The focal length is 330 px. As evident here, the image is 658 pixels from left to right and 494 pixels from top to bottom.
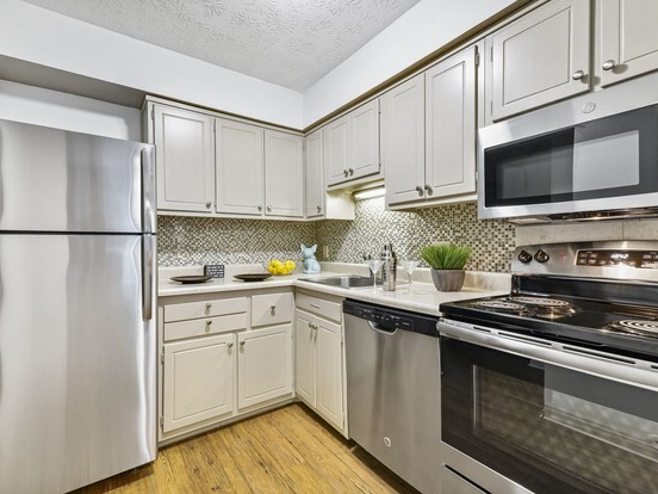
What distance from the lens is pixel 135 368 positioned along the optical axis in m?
1.70

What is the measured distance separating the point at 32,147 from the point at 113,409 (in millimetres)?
1318

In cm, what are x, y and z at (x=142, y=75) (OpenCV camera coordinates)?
(-126, -116, 216)

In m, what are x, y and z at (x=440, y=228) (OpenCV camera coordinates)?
(0.73, -0.12, 2.21)

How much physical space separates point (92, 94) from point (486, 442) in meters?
3.02

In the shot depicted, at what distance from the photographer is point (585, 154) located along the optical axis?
49.0 inches

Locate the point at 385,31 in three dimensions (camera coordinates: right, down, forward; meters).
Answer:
(0.35, -1.36, 2.10)

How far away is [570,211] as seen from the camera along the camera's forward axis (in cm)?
128

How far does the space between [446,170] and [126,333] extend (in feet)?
6.16

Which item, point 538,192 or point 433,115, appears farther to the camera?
point 433,115

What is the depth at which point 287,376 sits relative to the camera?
2456mm

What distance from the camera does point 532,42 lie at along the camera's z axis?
1.42 m

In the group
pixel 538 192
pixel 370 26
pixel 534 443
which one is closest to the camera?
pixel 534 443

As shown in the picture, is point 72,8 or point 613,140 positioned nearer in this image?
point 613,140

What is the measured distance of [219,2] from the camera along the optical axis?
1818mm

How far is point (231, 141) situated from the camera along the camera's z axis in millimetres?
2572

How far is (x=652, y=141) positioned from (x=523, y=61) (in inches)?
24.1

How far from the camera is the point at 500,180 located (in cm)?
149

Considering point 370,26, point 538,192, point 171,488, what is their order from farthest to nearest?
point 370,26, point 171,488, point 538,192

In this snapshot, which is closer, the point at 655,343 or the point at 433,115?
the point at 655,343

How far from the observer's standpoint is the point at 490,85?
157cm

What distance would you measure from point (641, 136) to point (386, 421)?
1540mm

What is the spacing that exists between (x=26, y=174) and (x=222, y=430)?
1.85m
